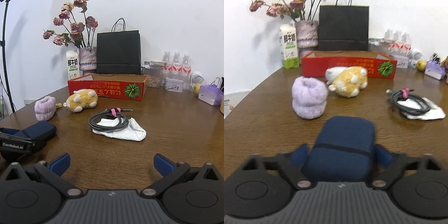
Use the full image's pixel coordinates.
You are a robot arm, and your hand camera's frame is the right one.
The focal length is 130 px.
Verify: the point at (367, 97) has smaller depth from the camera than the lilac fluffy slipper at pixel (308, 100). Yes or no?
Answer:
No.
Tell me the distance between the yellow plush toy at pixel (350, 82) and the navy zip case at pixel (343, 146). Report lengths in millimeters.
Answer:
About 167 millimeters.
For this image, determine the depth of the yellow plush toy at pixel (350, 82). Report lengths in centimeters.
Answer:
About 26.3 centimeters.
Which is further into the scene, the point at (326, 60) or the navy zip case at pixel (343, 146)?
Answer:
The point at (326, 60).
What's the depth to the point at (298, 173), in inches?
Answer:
About 2.7 inches.
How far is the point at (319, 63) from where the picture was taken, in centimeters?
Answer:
About 39.5 centimeters.
